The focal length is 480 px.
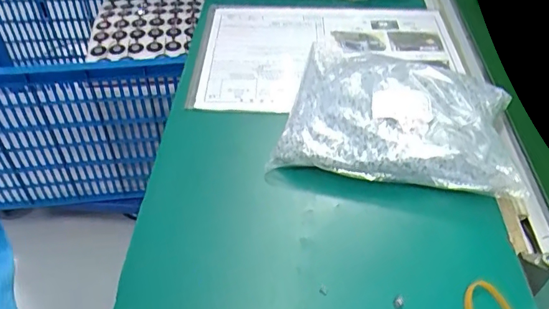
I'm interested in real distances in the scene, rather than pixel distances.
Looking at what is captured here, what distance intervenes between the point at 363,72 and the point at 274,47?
0.480ft

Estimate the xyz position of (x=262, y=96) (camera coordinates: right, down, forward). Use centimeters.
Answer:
(-1.3, -6.3, 51.3)

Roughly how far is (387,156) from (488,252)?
11.0 cm

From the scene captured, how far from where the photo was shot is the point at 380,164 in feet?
1.338

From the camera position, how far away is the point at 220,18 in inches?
24.85

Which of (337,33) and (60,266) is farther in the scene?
(60,266)

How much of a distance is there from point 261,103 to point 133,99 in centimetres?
52.6

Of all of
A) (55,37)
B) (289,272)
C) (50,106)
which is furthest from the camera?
(55,37)

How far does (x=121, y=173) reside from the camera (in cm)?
109.4

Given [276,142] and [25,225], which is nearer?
[276,142]

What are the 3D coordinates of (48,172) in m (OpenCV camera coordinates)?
(-0.499, 0.041, 1.056)

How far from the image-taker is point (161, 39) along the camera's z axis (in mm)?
1053

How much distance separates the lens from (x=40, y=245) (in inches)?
43.67

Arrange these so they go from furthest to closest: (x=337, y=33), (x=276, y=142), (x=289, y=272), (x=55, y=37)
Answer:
(x=55, y=37) > (x=337, y=33) > (x=276, y=142) > (x=289, y=272)

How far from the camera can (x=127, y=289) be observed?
0.355 meters

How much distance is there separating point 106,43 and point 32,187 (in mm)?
357

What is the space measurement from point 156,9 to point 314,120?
0.841 meters

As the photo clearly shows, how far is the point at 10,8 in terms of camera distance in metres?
1.150

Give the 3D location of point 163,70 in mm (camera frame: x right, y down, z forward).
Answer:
(-210, -159, 901)

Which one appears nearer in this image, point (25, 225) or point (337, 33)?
point (337, 33)

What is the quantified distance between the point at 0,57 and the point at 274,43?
3.355 feet

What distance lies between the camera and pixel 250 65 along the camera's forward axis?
0.559m

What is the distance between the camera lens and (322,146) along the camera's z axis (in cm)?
42.2
